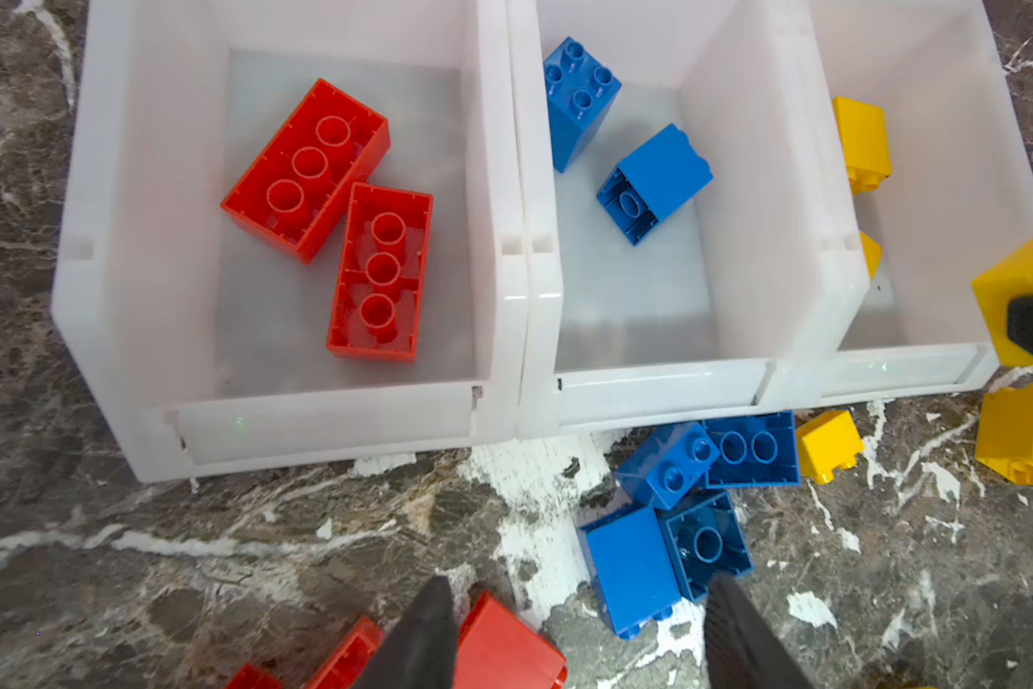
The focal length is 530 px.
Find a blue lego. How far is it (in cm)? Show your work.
Location: (662, 175)
Endpoints: (629, 155), (675, 209)
Size in pixels = √((675 - 629)² + (209 - 155)²) = 71 px
Real size ≈ 3.1 cm
Distance from the camera = focal length · real size / size in pixels = 530 · 3.1 / 71 = 23.1 cm
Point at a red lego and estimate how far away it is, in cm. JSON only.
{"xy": [511, 668], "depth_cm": 19.6}
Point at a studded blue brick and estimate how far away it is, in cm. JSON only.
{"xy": [755, 441], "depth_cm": 23.7}
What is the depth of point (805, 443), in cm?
25.1
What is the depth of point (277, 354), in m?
0.210
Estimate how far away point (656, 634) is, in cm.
22.7
